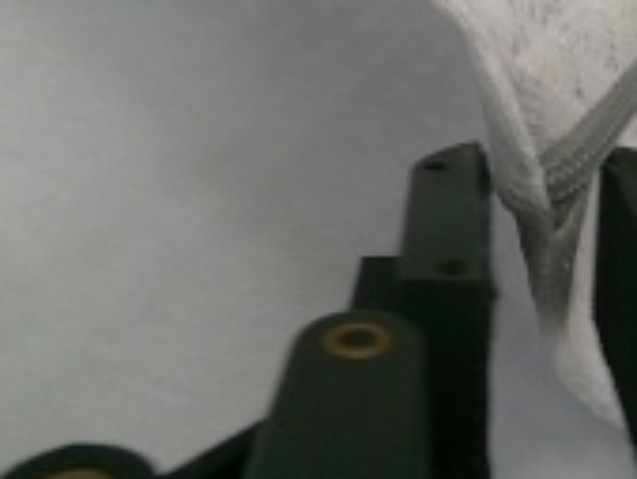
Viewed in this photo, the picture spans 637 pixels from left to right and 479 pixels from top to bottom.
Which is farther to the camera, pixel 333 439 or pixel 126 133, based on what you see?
pixel 126 133

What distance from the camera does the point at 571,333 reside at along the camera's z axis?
11.1cm

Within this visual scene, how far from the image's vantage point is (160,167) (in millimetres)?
119

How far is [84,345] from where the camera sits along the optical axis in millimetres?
112

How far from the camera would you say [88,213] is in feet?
0.377

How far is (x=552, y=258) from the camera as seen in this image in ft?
0.336

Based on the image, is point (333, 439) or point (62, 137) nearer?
point (333, 439)

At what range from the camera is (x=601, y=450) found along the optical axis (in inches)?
5.01

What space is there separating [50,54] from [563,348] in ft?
0.266

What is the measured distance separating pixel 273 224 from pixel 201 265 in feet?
0.038

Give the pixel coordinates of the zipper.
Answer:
(567, 152)

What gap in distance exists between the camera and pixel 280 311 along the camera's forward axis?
0.119m

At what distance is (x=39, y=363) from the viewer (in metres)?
0.110

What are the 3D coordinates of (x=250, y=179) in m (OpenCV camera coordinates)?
(-0.009, -0.009, 0.121)

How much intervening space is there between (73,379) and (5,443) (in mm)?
10

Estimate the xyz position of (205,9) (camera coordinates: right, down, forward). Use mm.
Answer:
(-16, -34, 124)
